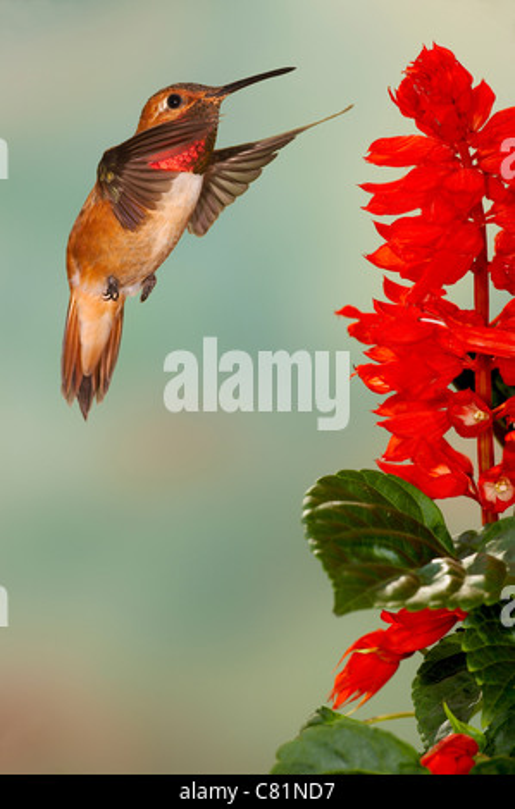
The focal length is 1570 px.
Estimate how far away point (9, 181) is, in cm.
30.6
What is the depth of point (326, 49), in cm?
30.5
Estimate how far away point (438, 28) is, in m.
0.306
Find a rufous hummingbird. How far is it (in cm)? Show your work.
Location: (148, 219)
Edges: (62, 391), (269, 71)
Size in the image = √((269 − 62)² + (391 − 71)²) = 381 px
Real size ≈ 7.4 cm
Depth = focal length × real size / size in the image = 1570 × 7.4 / 381 = 30.5 cm
